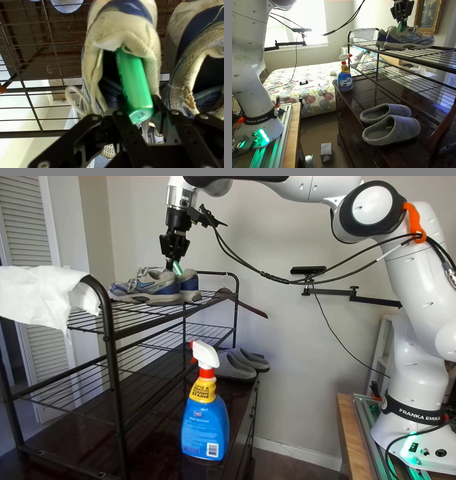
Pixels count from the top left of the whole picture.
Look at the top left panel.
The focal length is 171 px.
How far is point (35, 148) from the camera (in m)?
1.221
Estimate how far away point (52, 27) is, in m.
0.558
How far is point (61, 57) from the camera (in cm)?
61.2
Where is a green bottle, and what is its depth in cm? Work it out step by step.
Pixel: (135, 80)
Endpoints: (128, 53), (142, 121)
Apparent span = sqrt((142 - 128)^2 + (121 - 53)^2) = 69 px
Physical span ≈ 6.5 cm
Depth = focal length * physical span / apparent span = 171 * 6.5 / 69 = 16.1 cm
